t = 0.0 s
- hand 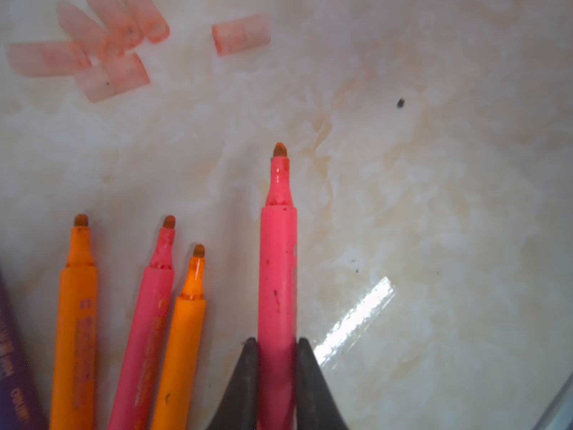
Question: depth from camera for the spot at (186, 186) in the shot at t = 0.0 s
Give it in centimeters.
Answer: 13.9cm.

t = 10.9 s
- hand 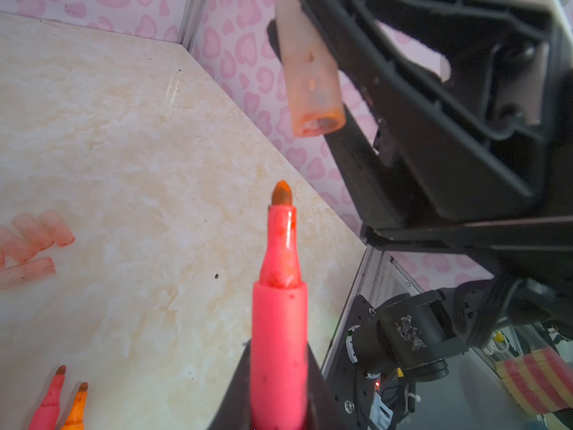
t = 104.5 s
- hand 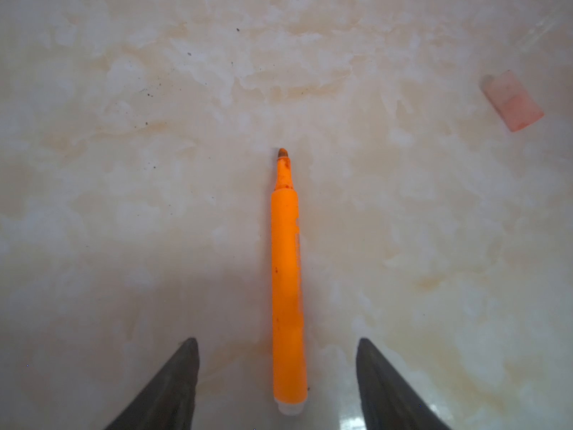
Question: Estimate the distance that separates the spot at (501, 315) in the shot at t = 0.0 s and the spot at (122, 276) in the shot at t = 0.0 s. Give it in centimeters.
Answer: 22.4cm.

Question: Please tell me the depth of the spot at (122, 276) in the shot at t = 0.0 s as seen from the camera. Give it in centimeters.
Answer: 12.6cm.

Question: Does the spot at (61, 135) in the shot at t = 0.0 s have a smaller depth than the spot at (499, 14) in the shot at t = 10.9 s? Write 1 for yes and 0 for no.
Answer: 0

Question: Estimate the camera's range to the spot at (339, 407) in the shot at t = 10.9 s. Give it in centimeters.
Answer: 31.3cm.

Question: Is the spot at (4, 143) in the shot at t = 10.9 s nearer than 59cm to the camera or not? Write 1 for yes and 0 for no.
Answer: 1

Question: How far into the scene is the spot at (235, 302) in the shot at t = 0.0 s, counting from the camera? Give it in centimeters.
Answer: 13.3cm.

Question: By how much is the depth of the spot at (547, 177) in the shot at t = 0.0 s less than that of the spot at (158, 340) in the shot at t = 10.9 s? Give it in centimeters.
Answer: 6.8cm.

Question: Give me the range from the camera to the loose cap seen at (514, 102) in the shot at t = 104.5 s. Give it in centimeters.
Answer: 16.8cm.

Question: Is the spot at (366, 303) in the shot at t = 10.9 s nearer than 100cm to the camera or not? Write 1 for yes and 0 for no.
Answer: 1

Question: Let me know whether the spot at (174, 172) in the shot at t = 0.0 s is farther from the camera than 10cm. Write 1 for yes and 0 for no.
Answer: 1

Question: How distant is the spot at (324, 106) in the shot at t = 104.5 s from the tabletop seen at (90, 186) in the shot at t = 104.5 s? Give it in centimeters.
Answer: 14.9cm.

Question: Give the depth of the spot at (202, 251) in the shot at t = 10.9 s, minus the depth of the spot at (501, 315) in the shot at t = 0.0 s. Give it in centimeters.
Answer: 17.8cm.

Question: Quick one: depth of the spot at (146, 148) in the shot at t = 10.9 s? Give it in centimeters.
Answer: 37.5cm.

